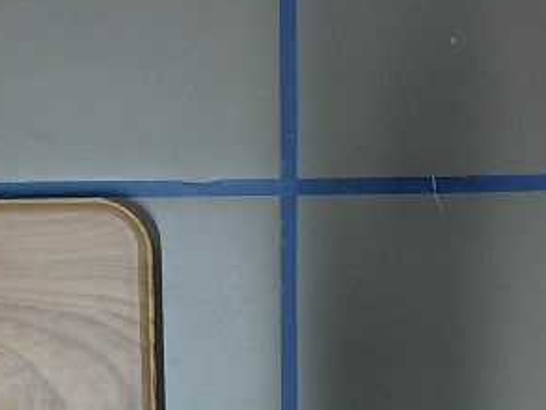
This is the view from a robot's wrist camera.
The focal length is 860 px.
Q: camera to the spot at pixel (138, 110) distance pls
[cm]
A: 51 centimeters
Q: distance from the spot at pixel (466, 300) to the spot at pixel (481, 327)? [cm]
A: 2 centimeters
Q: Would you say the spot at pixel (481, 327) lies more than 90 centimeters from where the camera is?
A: No
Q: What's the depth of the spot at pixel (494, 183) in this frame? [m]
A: 0.52 meters
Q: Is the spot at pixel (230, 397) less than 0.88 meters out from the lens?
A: Yes
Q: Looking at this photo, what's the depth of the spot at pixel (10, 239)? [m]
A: 0.52 meters
